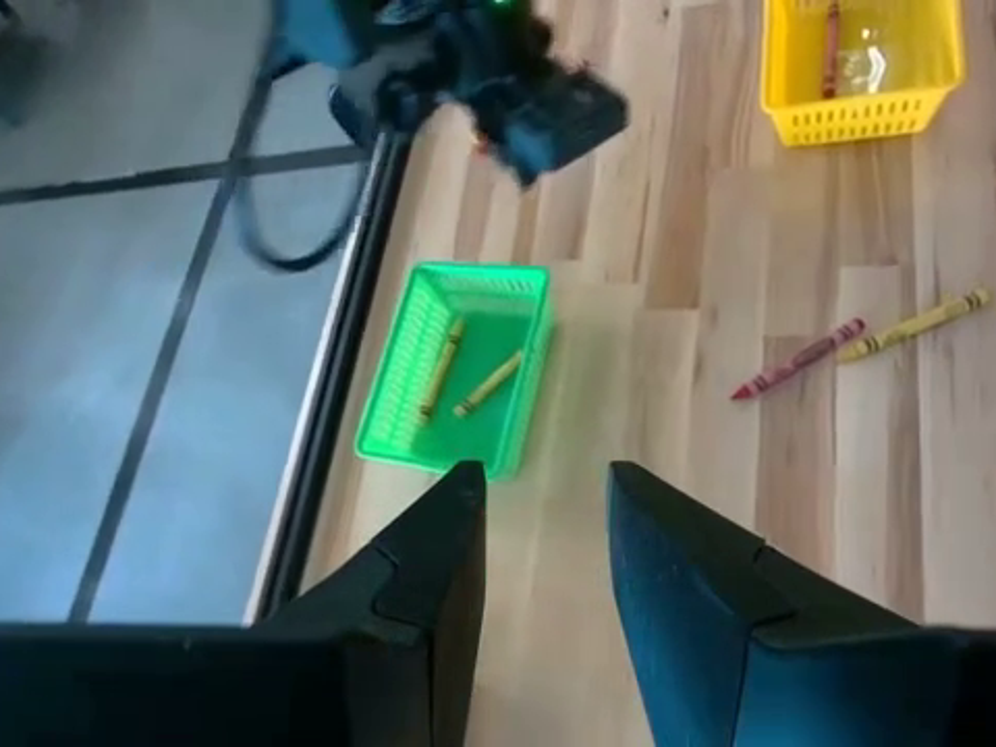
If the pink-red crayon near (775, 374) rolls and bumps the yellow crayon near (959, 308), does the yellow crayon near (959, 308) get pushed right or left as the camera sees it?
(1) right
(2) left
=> 1
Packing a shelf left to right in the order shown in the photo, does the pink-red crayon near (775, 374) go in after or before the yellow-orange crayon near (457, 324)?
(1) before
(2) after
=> 2
